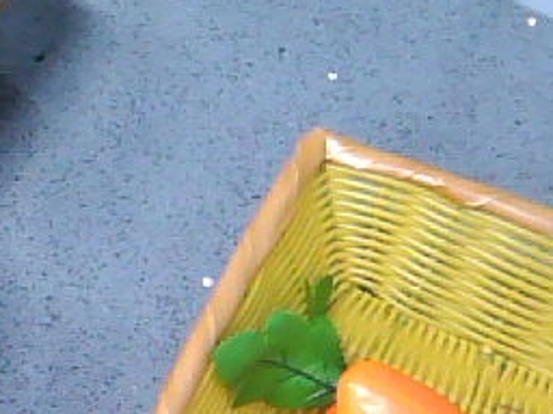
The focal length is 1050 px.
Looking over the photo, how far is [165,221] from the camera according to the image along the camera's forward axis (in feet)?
1.716

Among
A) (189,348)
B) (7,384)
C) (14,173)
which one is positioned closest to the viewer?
(189,348)

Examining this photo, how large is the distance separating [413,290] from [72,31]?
0.247 meters

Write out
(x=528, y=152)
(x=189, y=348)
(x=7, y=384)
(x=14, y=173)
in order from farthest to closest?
1. (x=528, y=152)
2. (x=14, y=173)
3. (x=7, y=384)
4. (x=189, y=348)

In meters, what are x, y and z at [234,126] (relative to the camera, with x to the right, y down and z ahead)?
(-0.023, -0.043, 0.570)

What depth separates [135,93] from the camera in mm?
574

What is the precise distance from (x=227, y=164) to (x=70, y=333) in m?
0.131

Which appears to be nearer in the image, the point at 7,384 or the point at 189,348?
the point at 189,348

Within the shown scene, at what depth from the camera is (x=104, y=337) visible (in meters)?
0.476

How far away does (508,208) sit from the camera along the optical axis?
0.468 m

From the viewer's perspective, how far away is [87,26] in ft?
1.969

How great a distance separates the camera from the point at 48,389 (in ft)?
1.493

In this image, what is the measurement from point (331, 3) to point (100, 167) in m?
0.186

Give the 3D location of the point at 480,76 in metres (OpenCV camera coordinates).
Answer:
(0.113, -0.072, 0.618)

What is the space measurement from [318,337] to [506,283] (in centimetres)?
9.7

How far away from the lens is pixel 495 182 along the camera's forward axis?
1.869ft

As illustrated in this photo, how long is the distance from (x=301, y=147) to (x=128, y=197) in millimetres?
103

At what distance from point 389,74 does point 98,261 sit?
0.683 ft

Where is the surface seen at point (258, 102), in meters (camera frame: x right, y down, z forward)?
(-0.010, -0.057, 0.583)

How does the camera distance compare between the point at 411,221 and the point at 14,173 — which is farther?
the point at 14,173

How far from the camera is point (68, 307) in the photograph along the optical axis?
1.585 ft

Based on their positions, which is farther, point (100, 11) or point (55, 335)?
point (100, 11)

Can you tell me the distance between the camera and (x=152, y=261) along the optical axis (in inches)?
19.96
